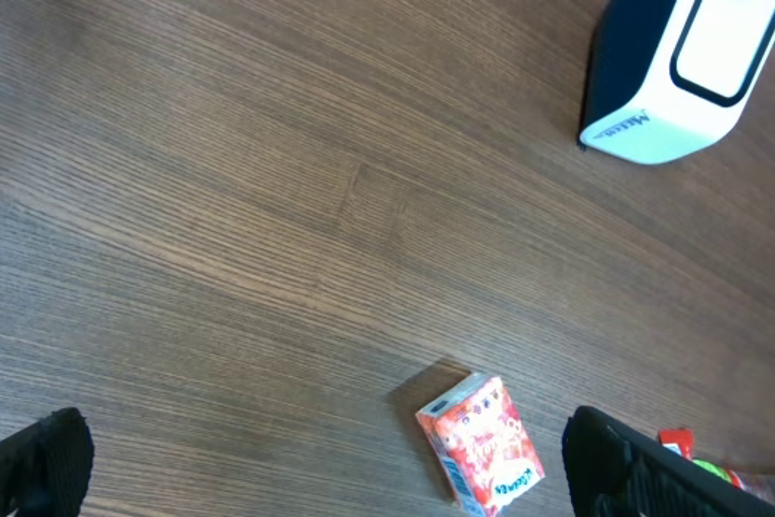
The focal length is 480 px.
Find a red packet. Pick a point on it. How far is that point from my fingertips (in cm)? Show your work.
Where the fingertips would meet: pixel (326, 434), depth ≈ 9.5 cm
Red packet: pixel (470, 420), depth ≈ 27.6 cm
Forward = object depth − fingertip depth = 27.6 − 9.5 = 18.1 cm
Right of the fingertips ≈ 8.2 cm
Down from the fingertips ≈ 5.6 cm
Distance = √(forward² + right² + down²) = √(18.1² + 8.2² + 5.6²) = 20.6 cm
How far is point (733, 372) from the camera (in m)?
0.406
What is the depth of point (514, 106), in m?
0.334
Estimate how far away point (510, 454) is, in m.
0.281
